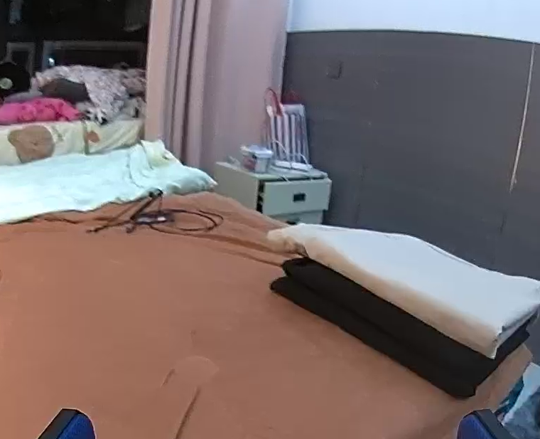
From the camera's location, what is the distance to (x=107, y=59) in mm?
2415

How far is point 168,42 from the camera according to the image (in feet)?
5.629

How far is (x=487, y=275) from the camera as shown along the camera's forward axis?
0.657 m

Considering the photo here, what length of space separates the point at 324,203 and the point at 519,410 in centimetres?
120.6

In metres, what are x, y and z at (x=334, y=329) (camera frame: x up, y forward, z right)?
(-0.169, 0.660, 0.100)

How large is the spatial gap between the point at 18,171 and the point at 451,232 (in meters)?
1.572

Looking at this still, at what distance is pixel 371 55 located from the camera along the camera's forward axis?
176.3 cm

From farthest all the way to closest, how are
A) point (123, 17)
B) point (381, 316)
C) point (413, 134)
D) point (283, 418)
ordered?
1. point (123, 17)
2. point (413, 134)
3. point (381, 316)
4. point (283, 418)

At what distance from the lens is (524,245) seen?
1312 millimetres

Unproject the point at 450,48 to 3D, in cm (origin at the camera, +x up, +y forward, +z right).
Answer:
(66.1, 146.3, 66.7)

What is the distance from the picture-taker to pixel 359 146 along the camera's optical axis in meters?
1.868

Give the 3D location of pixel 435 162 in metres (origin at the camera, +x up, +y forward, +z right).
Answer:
(0.227, 1.571, 0.622)

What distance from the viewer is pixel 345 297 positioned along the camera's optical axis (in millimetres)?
641

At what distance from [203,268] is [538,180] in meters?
1.116

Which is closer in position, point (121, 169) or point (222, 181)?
point (121, 169)

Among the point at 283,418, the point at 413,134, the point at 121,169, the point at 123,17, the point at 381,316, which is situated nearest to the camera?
the point at 283,418

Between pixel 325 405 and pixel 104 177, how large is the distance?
106.6 cm

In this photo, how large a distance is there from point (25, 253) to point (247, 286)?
0.500 metres

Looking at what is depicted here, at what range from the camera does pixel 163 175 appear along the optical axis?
55.30 inches

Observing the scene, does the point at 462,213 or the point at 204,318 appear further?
the point at 462,213

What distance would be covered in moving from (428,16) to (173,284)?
56.61 inches

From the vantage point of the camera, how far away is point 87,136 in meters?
1.779

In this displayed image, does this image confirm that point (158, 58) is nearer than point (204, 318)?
No
